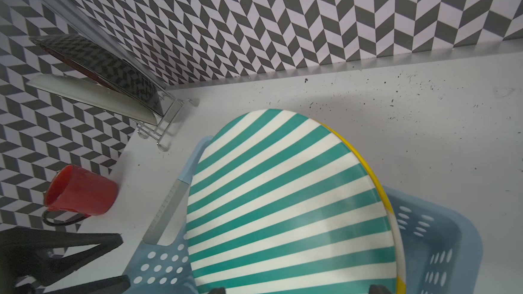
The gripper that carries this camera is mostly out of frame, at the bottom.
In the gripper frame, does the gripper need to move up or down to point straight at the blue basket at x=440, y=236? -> Down.
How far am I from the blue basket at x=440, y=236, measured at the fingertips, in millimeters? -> Around 160 millimeters.
